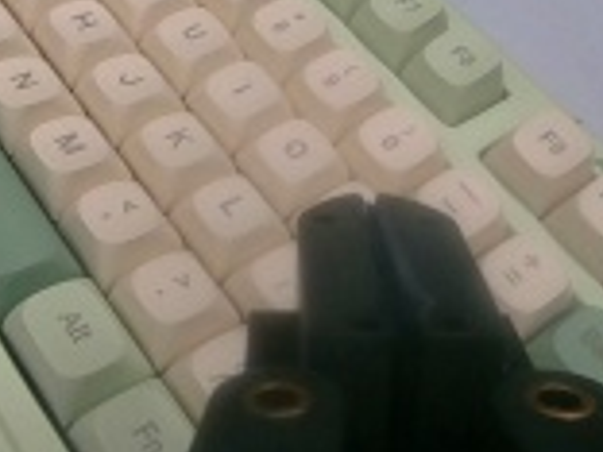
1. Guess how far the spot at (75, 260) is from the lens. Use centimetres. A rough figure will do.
15 centimetres
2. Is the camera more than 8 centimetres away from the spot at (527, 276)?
yes
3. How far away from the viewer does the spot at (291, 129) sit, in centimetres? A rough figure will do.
17 centimetres
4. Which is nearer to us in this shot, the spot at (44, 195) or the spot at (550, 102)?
the spot at (44, 195)
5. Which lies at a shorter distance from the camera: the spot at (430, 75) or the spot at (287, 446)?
the spot at (287, 446)
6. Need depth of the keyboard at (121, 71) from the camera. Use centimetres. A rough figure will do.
18 centimetres
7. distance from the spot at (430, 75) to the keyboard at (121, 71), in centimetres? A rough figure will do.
7 centimetres
